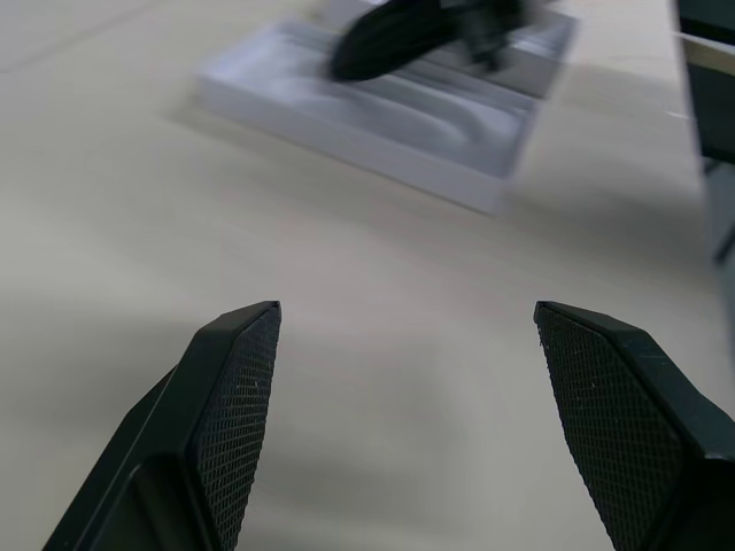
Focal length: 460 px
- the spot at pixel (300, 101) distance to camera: 10 inches
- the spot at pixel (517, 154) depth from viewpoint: 9 inches
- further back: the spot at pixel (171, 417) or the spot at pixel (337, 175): The spot at pixel (337, 175)
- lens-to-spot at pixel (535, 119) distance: 11 inches
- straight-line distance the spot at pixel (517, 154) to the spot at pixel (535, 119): 2 inches
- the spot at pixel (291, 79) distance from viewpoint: 10 inches
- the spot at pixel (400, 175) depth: 9 inches
